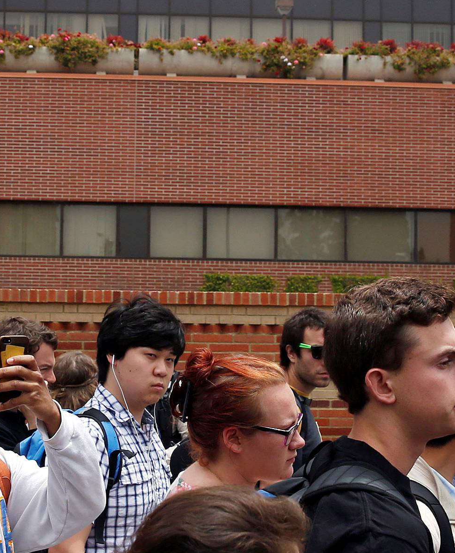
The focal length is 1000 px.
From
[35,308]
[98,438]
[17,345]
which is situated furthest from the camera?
[35,308]

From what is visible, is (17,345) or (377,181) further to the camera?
(377,181)

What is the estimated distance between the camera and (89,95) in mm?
23360

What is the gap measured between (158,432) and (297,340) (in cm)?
113

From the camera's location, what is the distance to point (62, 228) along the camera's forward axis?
77.5 ft

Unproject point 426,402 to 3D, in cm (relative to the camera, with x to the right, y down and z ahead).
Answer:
(52, 33, 270)

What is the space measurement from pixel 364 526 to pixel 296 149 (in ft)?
71.7

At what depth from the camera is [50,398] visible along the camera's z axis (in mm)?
3227

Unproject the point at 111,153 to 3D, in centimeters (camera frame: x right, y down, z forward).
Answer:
(-275, -291, 2351)

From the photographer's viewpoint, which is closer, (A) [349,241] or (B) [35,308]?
(B) [35,308]

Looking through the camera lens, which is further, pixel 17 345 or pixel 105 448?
pixel 105 448

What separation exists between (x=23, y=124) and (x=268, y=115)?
5751 mm

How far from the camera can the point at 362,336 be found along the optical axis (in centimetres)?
275

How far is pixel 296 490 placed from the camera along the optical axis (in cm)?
307

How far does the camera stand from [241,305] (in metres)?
12.9

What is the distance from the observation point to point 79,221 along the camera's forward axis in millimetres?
23643

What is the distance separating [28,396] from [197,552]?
56.7 inches

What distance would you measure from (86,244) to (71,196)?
1208 millimetres

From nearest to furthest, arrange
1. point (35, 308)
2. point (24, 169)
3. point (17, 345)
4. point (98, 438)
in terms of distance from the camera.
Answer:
point (17, 345) < point (98, 438) < point (35, 308) < point (24, 169)

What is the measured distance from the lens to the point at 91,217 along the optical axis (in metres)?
23.7

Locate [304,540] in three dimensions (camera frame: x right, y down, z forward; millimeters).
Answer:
(152, 526, 2037)

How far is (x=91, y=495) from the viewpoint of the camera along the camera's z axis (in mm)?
3510

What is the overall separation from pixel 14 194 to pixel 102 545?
19.7 meters
